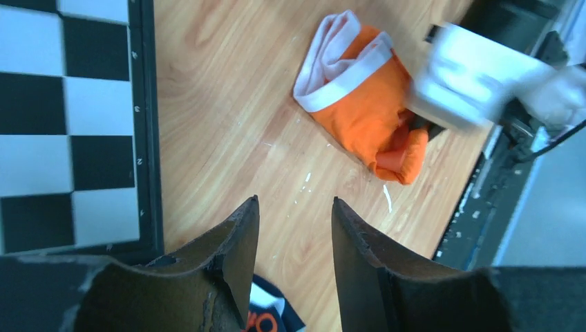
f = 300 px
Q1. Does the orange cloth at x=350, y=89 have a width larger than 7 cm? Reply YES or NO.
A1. YES

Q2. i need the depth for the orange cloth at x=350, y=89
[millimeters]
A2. About 265 mm from the camera.

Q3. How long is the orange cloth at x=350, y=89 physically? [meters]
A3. Looks like 0.148 m.

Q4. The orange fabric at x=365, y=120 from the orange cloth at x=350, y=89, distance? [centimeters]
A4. They're about 3.7 cm apart.

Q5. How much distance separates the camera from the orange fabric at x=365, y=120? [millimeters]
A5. The camera is 287 mm from the orange fabric at x=365, y=120.

